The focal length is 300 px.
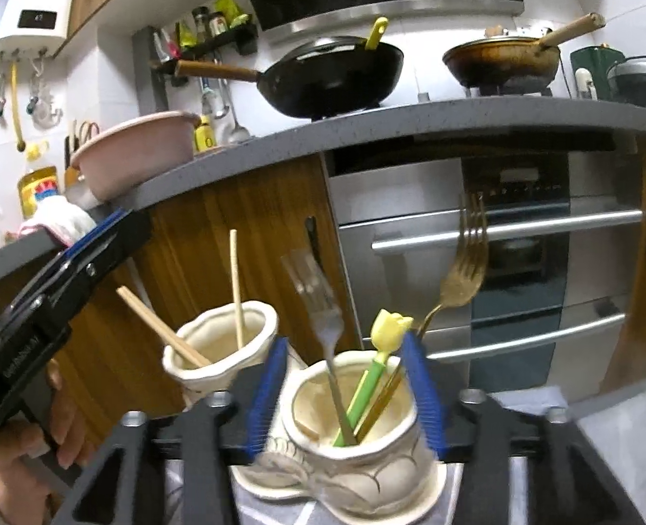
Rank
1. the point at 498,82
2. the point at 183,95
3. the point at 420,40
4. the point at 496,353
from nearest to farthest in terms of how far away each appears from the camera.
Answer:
the point at 496,353 < the point at 498,82 < the point at 420,40 < the point at 183,95

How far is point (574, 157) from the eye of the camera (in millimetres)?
332

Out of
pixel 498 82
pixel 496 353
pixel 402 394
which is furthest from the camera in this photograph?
pixel 498 82

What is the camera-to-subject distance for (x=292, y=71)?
51.5 centimetres

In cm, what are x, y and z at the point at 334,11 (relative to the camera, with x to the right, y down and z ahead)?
(1.6, -80.8, 71.7)

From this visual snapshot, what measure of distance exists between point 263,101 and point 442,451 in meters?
1.10

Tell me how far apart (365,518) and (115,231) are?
231 millimetres

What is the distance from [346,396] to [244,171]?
0.36m

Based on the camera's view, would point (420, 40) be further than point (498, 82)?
Yes

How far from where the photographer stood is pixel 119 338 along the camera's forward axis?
52.2 cm

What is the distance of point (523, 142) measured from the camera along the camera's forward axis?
1.210ft

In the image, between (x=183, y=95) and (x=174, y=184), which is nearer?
(x=174, y=184)

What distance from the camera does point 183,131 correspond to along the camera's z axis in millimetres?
527

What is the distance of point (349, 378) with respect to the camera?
0.18 m

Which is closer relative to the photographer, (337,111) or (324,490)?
(324,490)

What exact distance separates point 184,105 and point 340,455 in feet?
4.09

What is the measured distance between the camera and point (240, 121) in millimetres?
975

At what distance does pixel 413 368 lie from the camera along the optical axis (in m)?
0.10

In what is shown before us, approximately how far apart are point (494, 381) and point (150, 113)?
139.4 cm

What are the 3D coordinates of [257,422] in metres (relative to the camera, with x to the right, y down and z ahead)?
(-0.019, 0.044, 0.074)

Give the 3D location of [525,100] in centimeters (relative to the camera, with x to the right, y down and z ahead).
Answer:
(27.6, -22.9, 30.3)

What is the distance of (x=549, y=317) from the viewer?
43.8 centimetres

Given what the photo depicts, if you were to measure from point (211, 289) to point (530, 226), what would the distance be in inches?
22.12
